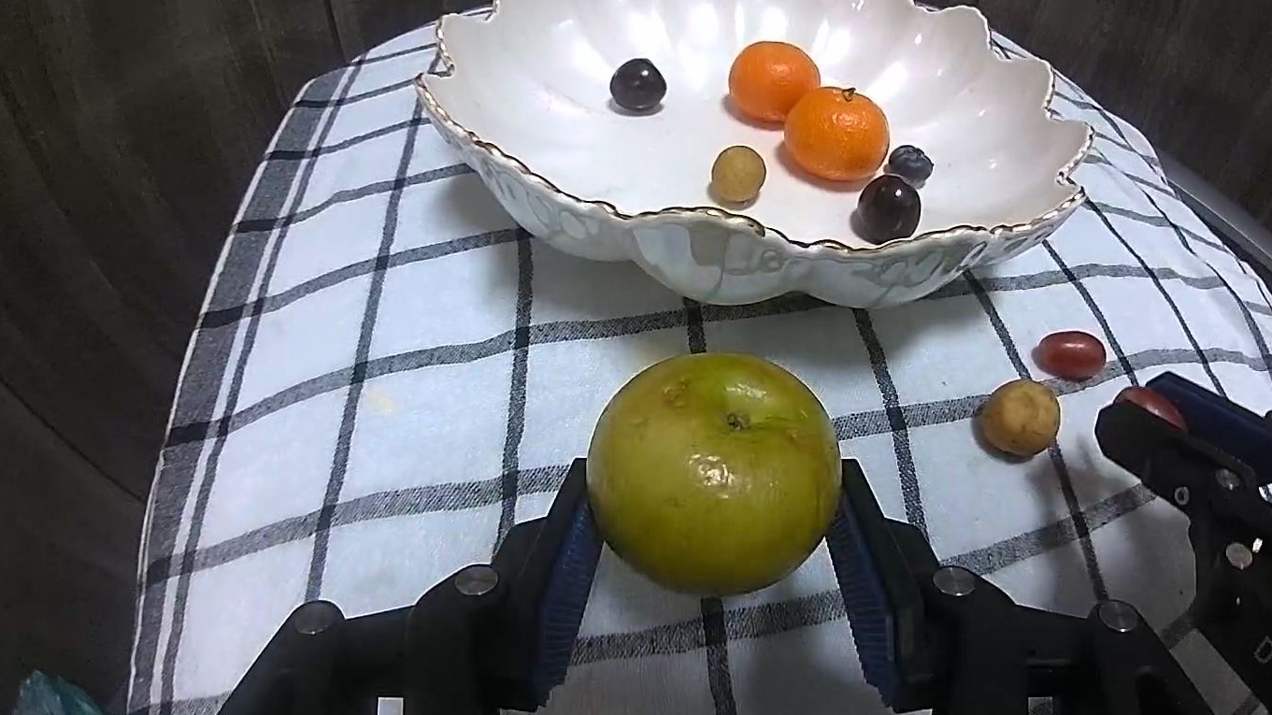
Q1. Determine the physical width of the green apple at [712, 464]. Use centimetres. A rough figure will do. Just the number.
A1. 4

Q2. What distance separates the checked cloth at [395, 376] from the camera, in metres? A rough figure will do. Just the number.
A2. 0.17

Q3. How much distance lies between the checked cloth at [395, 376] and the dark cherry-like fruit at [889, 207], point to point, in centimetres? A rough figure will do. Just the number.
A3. 19

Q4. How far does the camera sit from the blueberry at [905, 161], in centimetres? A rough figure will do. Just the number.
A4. 25

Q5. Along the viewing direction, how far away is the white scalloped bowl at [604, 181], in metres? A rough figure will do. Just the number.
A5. 0.23

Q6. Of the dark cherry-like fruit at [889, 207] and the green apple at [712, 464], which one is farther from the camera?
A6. dark cherry-like fruit

